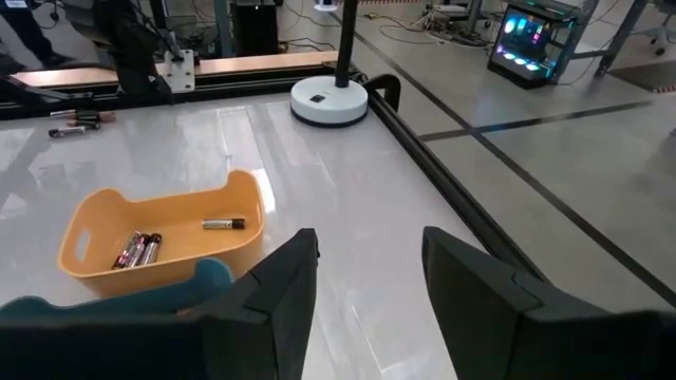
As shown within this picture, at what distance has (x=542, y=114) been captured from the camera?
243.8cm

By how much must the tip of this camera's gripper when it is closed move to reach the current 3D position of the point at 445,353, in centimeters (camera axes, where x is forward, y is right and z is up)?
(16.5, 7.7, -11.4)

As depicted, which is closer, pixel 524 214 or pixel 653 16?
pixel 524 214

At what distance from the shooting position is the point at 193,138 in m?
0.495

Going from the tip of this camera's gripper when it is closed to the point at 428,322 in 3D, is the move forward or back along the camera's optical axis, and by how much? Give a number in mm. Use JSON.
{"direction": "forward", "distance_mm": 184}

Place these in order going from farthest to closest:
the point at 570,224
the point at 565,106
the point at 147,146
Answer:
the point at 565,106 > the point at 570,224 > the point at 147,146

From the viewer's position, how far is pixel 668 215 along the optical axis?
1.676m

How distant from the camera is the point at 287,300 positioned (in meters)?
0.067

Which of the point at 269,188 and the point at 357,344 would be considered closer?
the point at 357,344

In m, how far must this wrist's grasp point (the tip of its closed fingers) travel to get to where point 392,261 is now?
0.243

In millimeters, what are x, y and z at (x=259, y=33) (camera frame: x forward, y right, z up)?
(2208, -501, 1009)

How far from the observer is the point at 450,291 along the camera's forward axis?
0.277 ft

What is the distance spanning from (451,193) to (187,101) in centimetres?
45.1

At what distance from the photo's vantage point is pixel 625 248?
1.493 metres

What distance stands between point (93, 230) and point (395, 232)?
0.945ft

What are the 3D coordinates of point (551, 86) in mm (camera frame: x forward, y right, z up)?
(2846, 1806, 863)

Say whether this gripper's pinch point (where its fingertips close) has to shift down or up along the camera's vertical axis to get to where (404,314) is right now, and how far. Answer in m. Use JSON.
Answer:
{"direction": "down", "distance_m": 0.091}

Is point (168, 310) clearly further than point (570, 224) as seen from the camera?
No

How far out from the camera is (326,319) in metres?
0.292

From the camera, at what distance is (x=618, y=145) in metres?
2.171

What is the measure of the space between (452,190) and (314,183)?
0.169 metres

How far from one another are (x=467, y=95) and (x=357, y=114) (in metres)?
2.362

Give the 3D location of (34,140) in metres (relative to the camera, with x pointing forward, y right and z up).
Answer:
(0.471, -0.421, 0.067)

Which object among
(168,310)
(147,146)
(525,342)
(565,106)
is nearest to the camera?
(525,342)

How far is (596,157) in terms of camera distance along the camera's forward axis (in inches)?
80.25

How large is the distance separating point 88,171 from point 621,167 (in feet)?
8.239

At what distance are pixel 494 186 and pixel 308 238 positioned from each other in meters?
1.882
